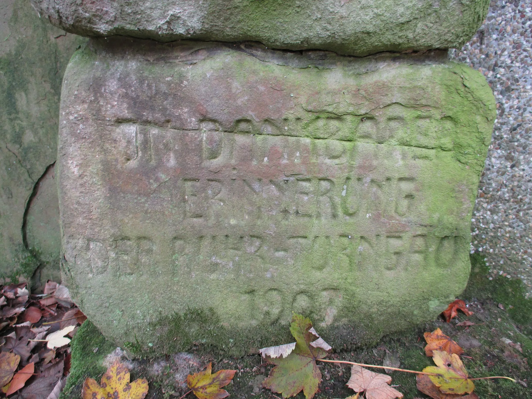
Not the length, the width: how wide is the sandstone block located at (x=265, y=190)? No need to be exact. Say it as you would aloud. Twenty-one inches.
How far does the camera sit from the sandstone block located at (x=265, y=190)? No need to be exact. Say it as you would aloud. Twenty-three inches.
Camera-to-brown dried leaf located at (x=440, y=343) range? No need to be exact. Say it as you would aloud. Twenty-six inches.
